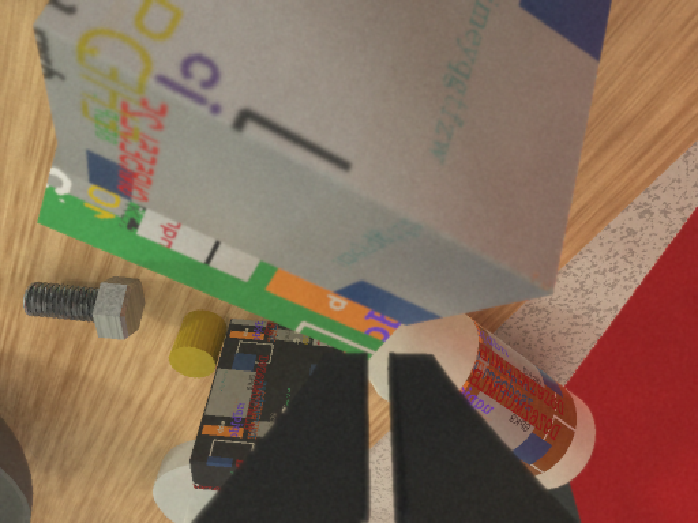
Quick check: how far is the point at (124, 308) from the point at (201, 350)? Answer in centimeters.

about 3.7 centimeters

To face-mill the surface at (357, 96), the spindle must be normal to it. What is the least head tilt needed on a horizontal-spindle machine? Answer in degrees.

about 34 deg

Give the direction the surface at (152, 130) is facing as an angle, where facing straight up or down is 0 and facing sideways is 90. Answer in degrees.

about 34 deg

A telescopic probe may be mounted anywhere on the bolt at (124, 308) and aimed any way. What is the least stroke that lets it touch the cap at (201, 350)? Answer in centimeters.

about 1.7 centimeters

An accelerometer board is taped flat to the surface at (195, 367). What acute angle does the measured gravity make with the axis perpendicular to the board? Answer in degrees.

about 0 deg

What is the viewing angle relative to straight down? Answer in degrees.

about 39 deg

